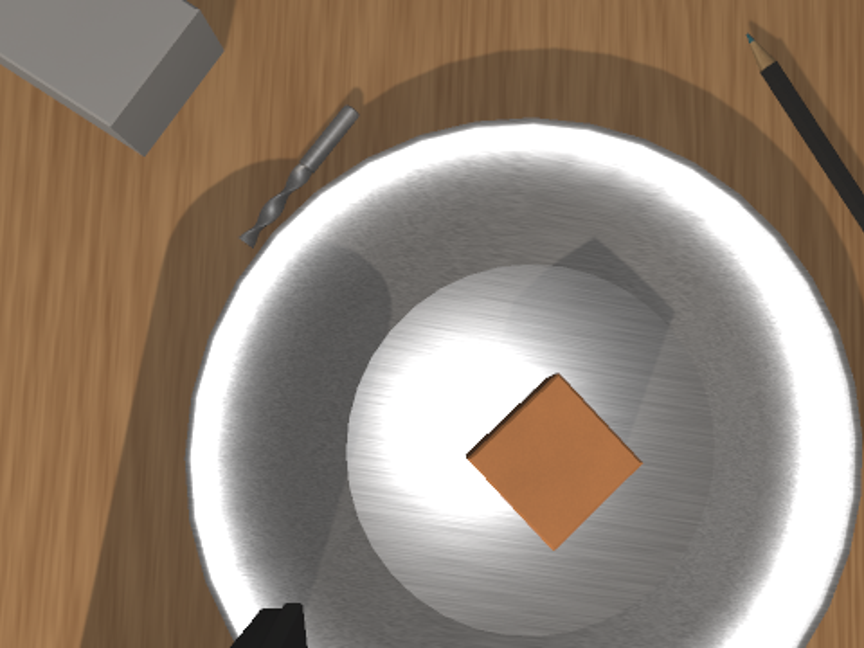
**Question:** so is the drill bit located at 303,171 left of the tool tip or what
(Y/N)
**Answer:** Y

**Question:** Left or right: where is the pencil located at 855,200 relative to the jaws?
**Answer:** right

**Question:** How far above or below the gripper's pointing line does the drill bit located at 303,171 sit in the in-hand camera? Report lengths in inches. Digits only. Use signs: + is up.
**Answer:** 0.5

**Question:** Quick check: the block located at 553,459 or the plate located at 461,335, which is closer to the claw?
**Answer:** block

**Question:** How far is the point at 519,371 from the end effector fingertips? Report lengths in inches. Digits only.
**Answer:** 9.7

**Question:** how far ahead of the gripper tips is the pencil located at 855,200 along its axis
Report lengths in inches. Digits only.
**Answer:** 10.8

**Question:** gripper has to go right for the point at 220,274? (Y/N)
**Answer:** N

